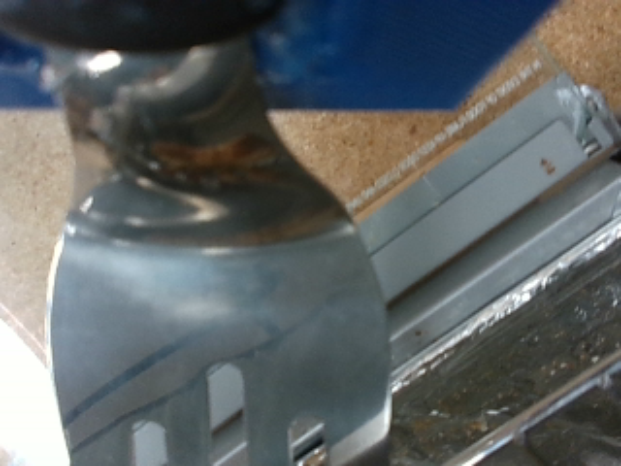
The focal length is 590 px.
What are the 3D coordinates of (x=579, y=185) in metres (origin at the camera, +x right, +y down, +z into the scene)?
(0.067, -0.012, 0.154)

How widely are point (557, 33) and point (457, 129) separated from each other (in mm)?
48

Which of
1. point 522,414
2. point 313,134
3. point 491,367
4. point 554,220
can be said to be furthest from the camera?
point 313,134

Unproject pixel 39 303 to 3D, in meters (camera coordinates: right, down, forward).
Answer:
(-0.113, 0.030, 0.241)

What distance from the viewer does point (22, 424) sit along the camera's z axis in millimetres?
260

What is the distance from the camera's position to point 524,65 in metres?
0.217

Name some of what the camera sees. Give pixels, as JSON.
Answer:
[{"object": "metal spatula", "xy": [214, 321]}]

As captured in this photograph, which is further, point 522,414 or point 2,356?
point 2,356

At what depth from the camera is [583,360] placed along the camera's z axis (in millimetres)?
179

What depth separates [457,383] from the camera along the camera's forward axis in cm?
17.6

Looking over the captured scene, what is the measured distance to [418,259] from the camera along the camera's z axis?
0.535ft

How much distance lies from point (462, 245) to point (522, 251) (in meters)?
0.016

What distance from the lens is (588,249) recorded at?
146mm

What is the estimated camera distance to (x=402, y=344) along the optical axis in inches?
6.18

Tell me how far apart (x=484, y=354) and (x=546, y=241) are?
3.9cm

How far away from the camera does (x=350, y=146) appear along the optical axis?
0.223 meters

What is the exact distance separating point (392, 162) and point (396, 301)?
0.077 metres
